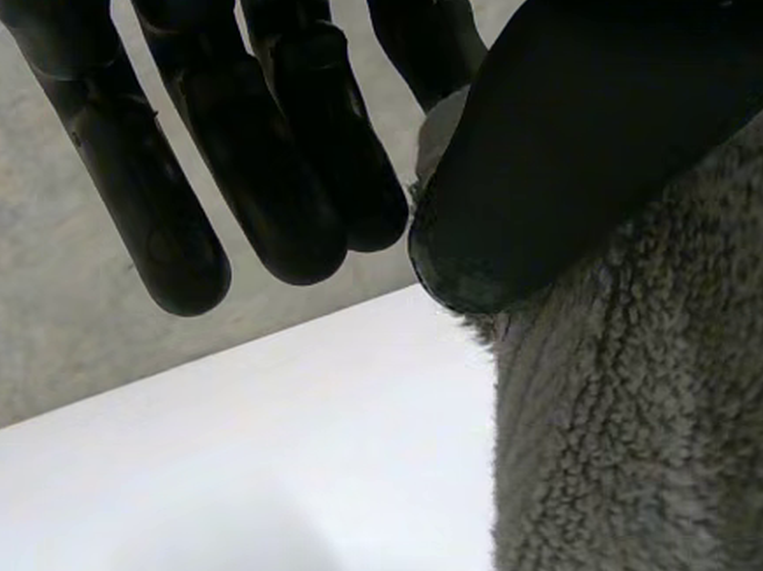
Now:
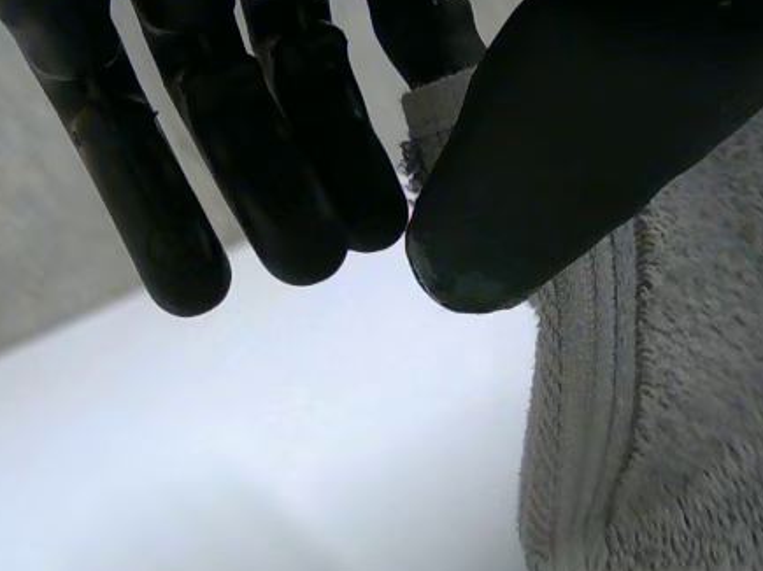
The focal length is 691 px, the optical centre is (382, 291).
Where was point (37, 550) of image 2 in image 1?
out of view
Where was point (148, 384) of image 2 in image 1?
[300, 428]
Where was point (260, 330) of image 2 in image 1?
[421, 386]
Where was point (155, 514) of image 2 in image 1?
out of view
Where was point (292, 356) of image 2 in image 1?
[455, 422]
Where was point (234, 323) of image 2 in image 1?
[393, 373]
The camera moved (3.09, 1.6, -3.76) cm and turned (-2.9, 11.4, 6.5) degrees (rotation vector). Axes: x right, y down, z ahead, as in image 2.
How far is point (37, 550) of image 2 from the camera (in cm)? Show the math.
In image 1: out of view, so can't triangulate
Depth by eye ≈ 38.8 cm
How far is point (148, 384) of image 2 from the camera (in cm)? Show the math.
In image 1: (300, 428)
Lens distortion: small
Without the rotation = (300, 428) rotated by (2.9, -11.4, -6.5) degrees = (172, 414)
Shift in y = 414 − 384 = 30 px
Pixels from centre = 414 − 291 = 123 px
Depth = (focal length × move down − pixels from centre × move ahead) / shift = (691 × 1.6 − 123 × (-3.76)) / 30 = (1105.6 − (-462.48)) / 30 = 1568.08 / 30 = 52.3 cm
